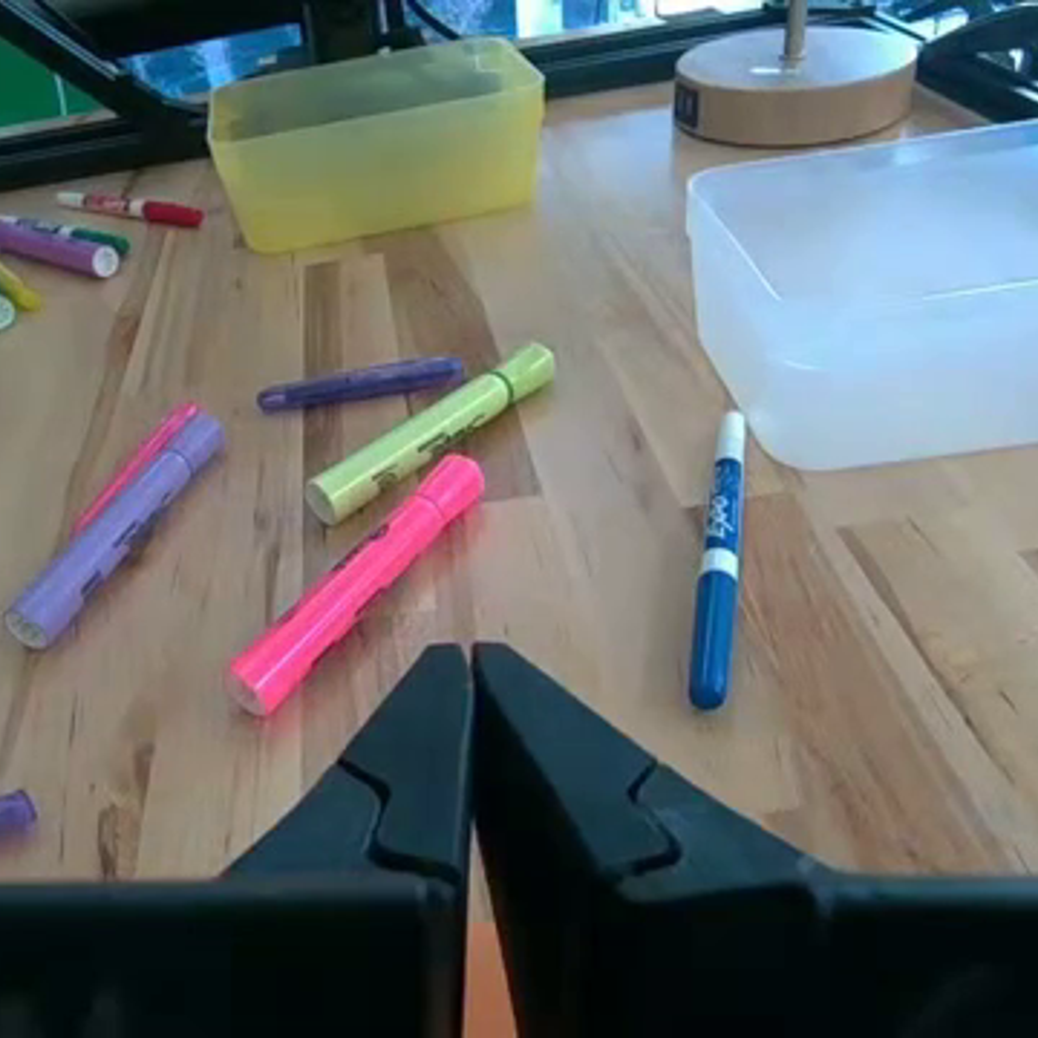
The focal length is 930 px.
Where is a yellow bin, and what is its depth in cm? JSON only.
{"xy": [364, 145], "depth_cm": 51.0}
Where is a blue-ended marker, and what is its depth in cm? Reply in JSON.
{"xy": [710, 647], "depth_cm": 25.8}
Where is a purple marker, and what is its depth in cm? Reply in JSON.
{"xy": [53, 601], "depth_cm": 30.7}
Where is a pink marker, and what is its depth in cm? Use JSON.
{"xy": [269, 667], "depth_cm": 27.1}
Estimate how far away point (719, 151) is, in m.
0.562
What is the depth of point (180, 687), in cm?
29.0
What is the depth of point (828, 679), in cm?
25.8
